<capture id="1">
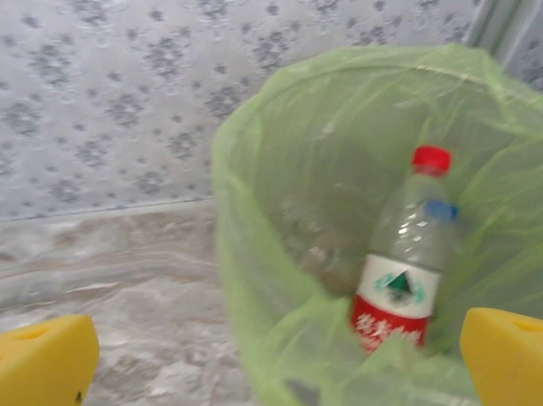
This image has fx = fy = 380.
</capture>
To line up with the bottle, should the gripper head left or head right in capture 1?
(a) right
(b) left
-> a
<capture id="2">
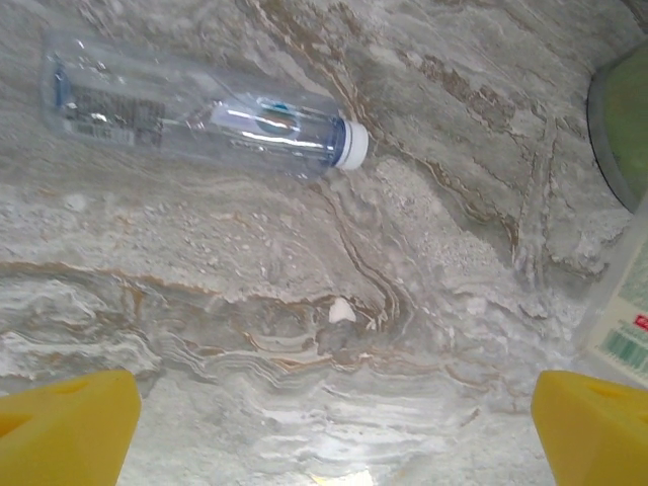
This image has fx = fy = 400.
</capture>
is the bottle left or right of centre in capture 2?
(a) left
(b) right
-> a
